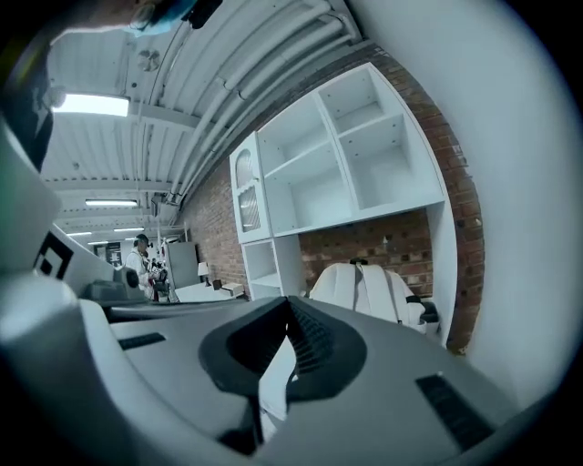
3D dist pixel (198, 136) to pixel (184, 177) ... 113 cm
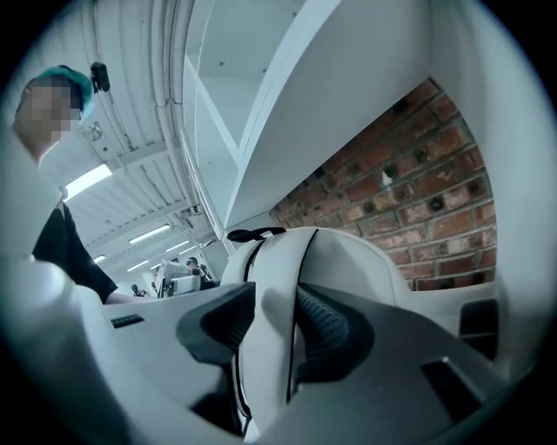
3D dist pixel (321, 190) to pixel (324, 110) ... 34 cm
